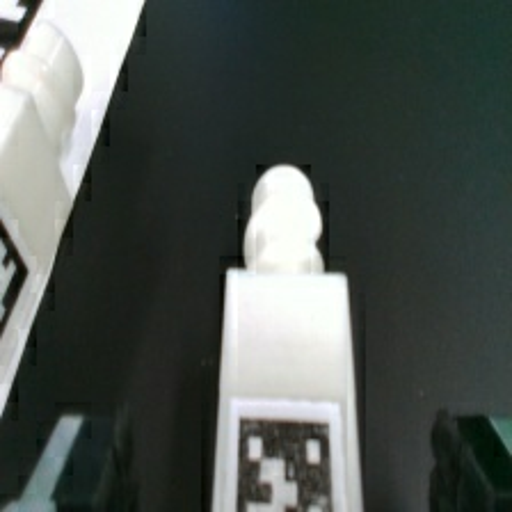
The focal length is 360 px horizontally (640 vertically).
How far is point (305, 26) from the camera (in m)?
0.175
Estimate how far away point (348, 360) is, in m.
0.082
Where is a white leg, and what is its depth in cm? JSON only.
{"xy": [286, 321], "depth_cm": 8.4}
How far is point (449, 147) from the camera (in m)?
0.149
